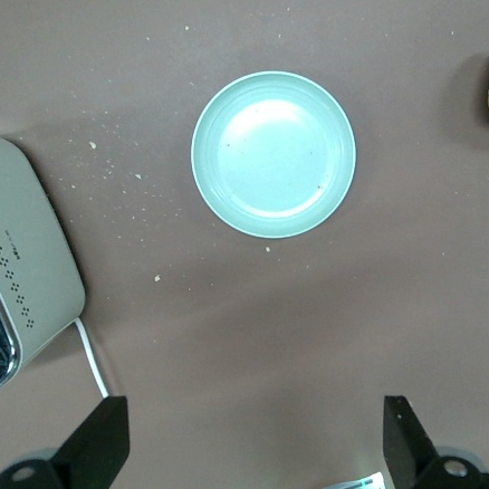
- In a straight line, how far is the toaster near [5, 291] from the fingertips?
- 34 cm
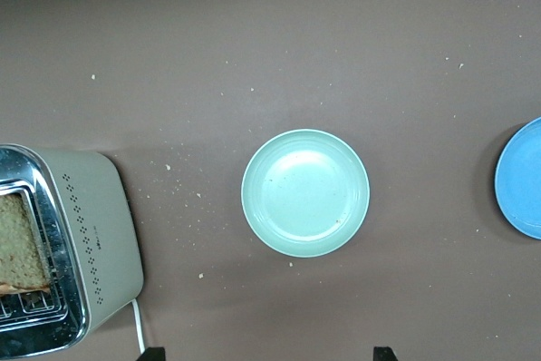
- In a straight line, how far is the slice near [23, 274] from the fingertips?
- 38 cm
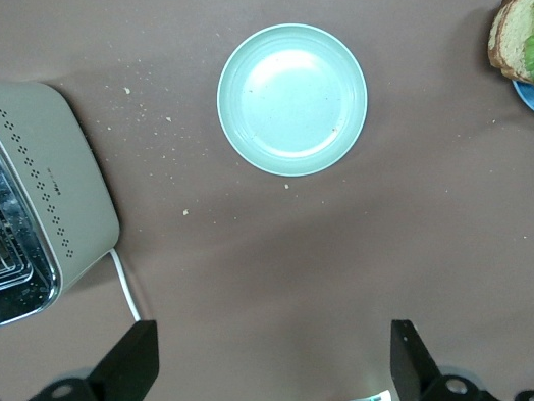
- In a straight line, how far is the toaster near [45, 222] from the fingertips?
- 34 cm
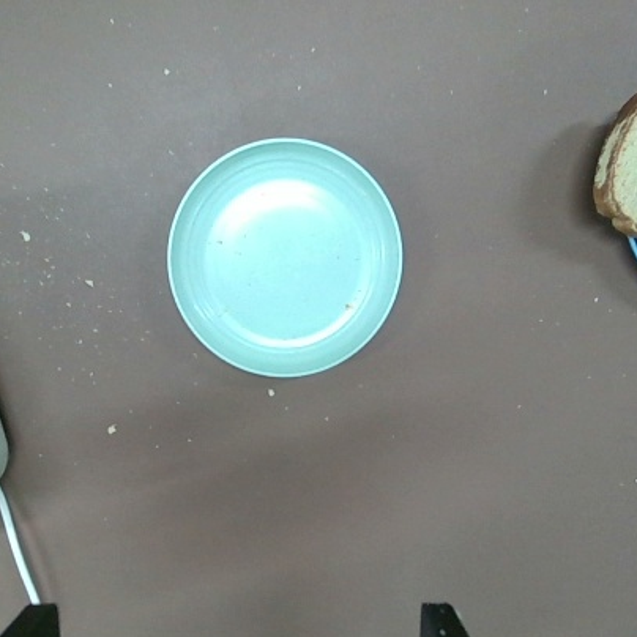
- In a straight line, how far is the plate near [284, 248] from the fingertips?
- 41 cm
